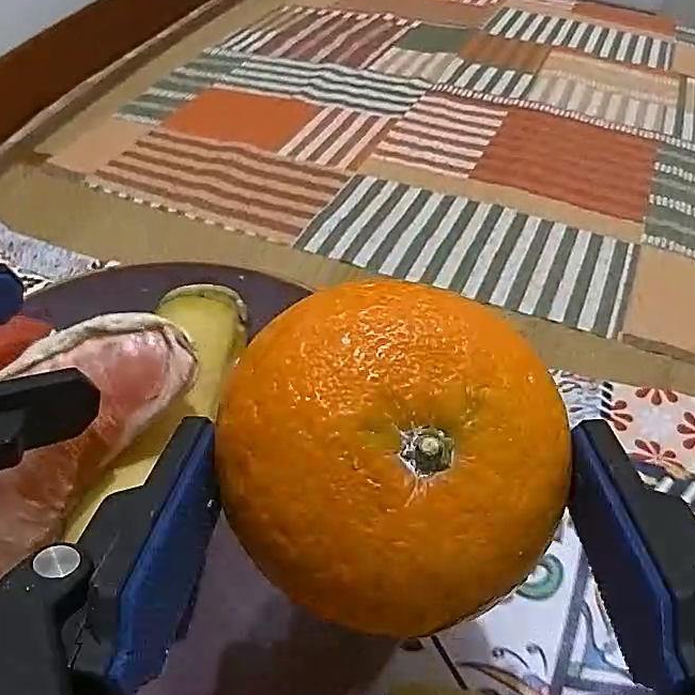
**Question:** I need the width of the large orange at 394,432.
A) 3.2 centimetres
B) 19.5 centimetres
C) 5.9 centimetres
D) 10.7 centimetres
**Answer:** C

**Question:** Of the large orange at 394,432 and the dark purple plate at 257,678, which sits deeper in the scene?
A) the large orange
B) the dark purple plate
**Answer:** B

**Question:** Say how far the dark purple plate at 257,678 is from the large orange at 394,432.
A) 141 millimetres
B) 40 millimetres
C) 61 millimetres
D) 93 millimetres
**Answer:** D

